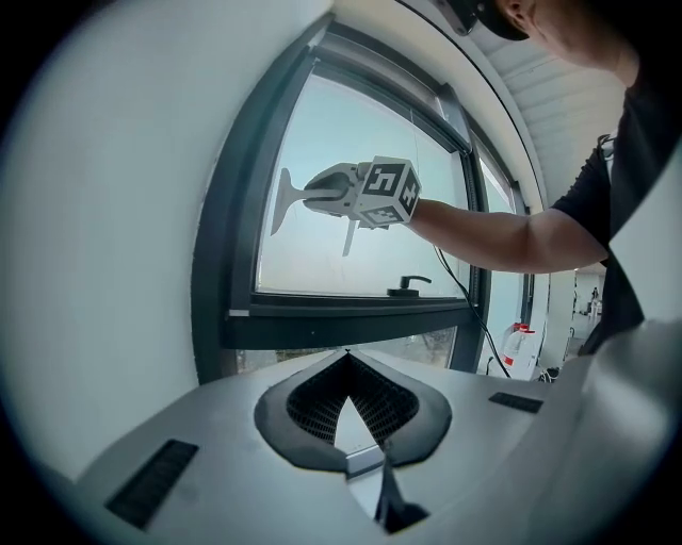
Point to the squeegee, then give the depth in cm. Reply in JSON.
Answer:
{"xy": [282, 200], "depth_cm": 30.2}

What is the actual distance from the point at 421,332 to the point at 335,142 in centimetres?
62.9

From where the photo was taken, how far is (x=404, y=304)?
42.0 centimetres

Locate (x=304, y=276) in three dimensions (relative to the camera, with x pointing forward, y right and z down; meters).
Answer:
(0.373, -0.093, 0.009)

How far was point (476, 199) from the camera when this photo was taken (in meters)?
0.586

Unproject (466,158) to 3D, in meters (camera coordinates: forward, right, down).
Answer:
(0.589, 0.617, -0.579)

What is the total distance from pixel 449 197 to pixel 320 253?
0.646 metres

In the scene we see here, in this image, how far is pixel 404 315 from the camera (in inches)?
16.18

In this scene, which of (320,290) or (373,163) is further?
(320,290)

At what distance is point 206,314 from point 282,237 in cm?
22.3

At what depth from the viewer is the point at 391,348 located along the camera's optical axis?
0.488 meters

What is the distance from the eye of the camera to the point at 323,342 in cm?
32.0

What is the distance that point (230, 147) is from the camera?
195 millimetres

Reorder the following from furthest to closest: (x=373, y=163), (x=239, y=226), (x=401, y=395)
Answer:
1. (x=239, y=226)
2. (x=373, y=163)
3. (x=401, y=395)

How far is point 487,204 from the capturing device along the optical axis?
582mm

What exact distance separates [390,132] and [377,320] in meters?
0.661

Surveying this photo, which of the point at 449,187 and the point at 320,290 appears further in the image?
the point at 449,187

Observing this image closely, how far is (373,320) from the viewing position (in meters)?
0.369
